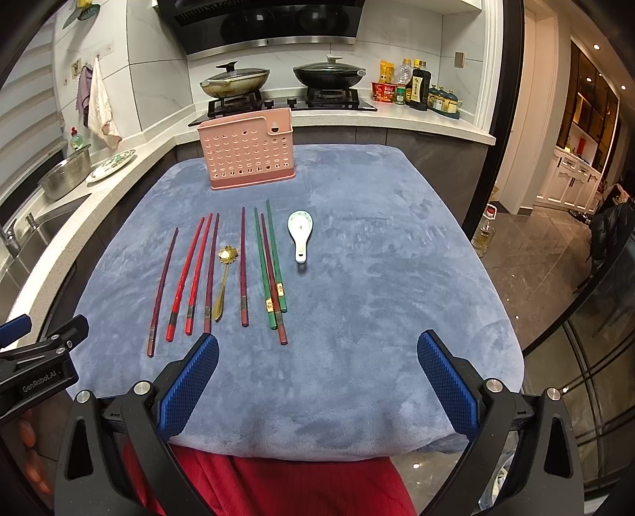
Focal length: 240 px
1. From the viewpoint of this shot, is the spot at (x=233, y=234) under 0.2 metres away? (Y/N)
N.
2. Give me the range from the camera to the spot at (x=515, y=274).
129.8 centimetres.
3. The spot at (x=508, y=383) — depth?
19.8 centimetres.
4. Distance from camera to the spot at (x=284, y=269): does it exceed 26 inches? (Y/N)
N.
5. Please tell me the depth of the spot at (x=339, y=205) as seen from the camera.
42.5 centimetres.
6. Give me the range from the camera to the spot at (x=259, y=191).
46.4 centimetres.
